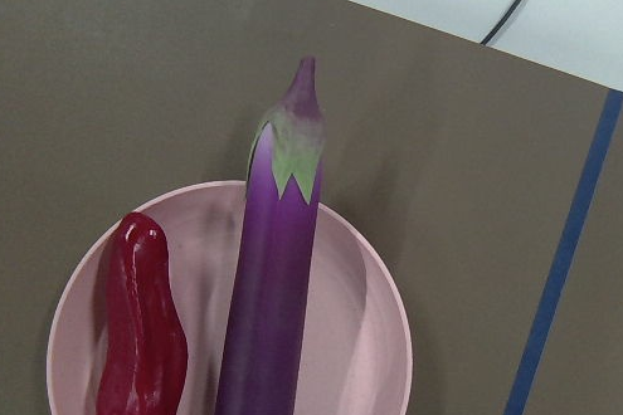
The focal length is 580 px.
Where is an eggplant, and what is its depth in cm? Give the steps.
Pixel: (254, 404)
Opposite edges: (231, 295), (305, 305)
Apparent size = sqrt((305 - 231)^2 + (305 - 295)^2) = 75 px
Real size: about 3.8 cm
Depth = focal length * real size / apparent size = 580 * 3.8 / 75 = 29.4 cm
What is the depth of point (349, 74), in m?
0.358
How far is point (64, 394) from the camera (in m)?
0.319
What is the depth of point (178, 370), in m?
0.313
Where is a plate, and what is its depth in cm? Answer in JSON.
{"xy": [355, 374], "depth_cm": 33.6}
